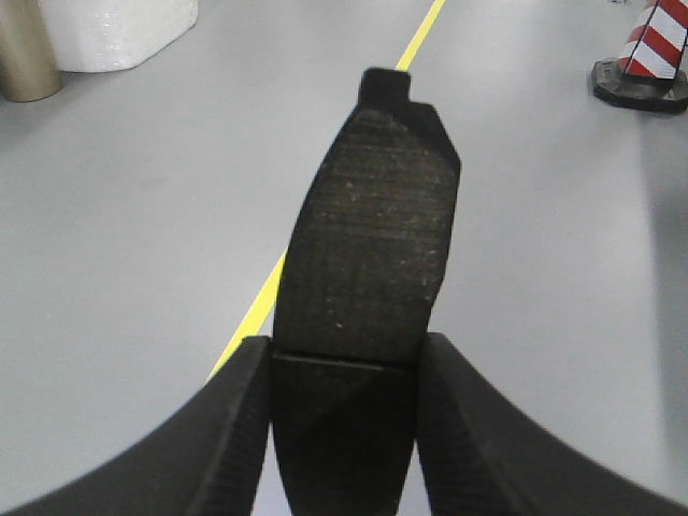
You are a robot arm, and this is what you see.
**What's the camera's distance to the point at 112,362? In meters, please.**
Its depth is about 1.295 m.

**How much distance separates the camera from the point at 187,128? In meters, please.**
Its depth is about 2.089 m.

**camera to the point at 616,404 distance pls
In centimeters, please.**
Looks like 120.9 cm.

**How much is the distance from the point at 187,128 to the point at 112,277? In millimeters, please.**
approx 803 mm

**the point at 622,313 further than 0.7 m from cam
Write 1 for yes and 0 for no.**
1

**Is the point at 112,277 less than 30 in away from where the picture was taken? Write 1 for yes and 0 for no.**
0

